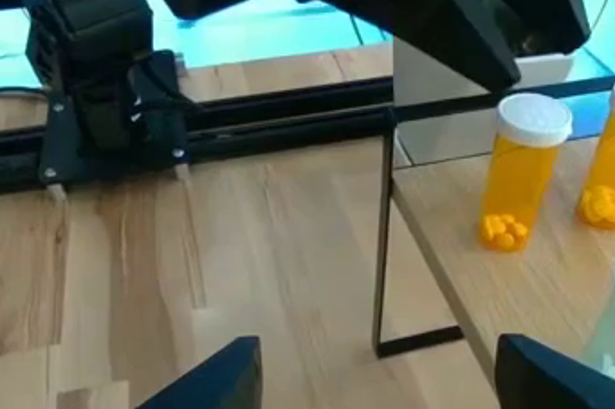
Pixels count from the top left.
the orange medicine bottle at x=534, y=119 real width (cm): 2.3
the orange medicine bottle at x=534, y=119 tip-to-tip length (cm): 6.4
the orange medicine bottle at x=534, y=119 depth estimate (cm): 21.1
